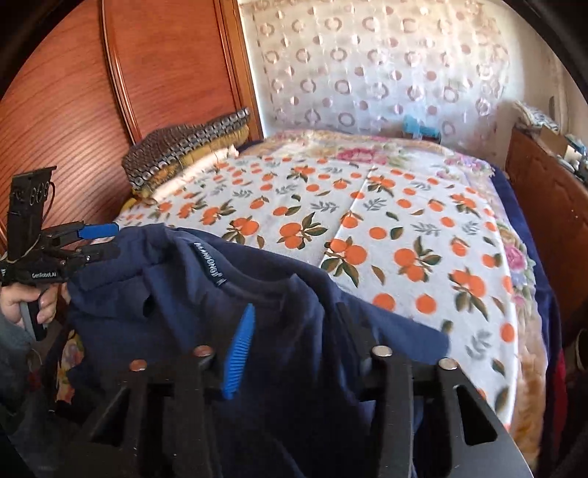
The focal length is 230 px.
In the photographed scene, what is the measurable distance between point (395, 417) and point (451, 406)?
0.067ft

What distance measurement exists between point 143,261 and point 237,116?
0.377 m

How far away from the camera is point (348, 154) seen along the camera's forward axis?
103.1 centimetres

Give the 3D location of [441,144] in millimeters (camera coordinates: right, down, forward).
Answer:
(1215, -901, 1444)

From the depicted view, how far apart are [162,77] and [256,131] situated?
63.43 inches

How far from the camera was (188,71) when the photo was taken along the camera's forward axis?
2.568 feet

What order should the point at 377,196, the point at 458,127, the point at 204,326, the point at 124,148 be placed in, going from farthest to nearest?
the point at 458,127 → the point at 124,148 → the point at 377,196 → the point at 204,326

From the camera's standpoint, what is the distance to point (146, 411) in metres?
0.047

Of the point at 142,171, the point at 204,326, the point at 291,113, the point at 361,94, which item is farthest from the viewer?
the point at 291,113

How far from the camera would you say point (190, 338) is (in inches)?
6.43

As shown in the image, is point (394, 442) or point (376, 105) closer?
point (394, 442)

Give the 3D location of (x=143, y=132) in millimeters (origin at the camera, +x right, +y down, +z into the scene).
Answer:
(-620, -514, 723)

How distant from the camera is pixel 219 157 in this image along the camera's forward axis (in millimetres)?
467

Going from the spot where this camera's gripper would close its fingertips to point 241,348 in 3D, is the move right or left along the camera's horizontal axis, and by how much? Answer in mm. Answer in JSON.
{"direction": "left", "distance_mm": 21}

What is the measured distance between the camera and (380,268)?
20.1cm

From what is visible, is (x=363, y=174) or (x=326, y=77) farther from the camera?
(x=326, y=77)

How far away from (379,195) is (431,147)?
1.162 metres

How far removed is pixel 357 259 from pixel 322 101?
6.810 ft

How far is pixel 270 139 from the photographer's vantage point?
125.6 cm

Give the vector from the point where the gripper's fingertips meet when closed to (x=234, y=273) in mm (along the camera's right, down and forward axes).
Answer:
(-51, -21, 69)

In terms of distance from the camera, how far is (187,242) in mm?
222

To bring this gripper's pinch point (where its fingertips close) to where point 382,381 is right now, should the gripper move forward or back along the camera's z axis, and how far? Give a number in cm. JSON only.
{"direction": "back", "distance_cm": 6.5}

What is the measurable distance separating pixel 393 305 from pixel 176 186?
425 mm

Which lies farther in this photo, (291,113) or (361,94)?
(291,113)

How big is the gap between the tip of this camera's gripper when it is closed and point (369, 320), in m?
0.052

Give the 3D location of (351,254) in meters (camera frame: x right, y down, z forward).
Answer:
(0.057, -0.001, 0.220)

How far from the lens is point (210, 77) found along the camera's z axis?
91.1 centimetres
